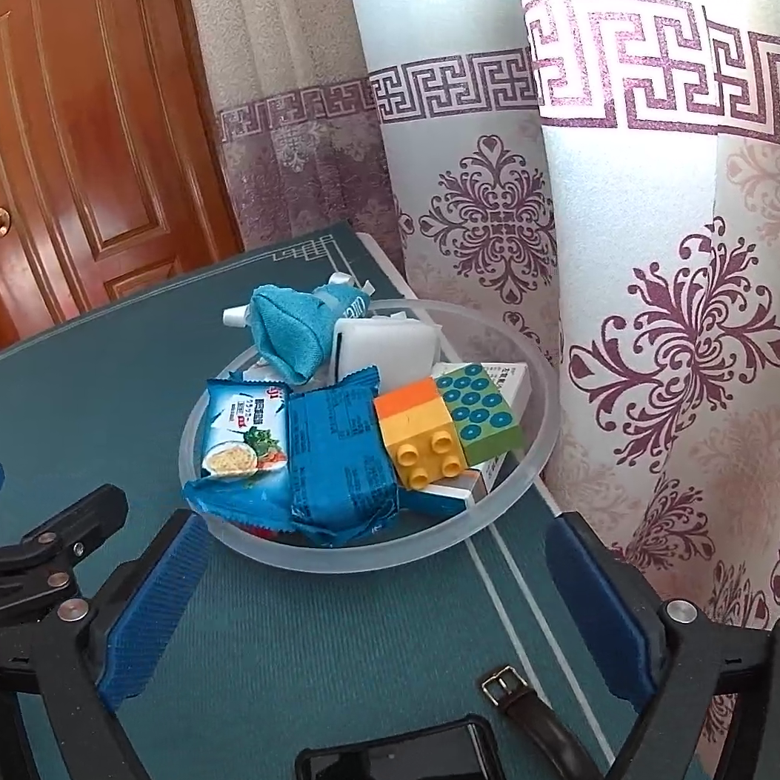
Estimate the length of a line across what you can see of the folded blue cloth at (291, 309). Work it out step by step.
Actual span ≈ 5.2 cm
Endpoints: (260, 286), (333, 341)
Span in the image = √((333 - 260)² + (341 - 286)²) = 91 px
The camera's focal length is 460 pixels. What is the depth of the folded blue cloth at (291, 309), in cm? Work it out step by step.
Depth = focal length · actual span / span in the image = 460 · 5.2 / 91 = 26.3 cm
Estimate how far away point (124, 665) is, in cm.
6.2
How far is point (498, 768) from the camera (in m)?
0.118
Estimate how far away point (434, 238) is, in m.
0.382
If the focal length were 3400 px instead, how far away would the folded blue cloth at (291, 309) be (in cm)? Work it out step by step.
Depth = focal length · actual span / span in the image = 3400 · 5.2 / 91 = 194.3 cm
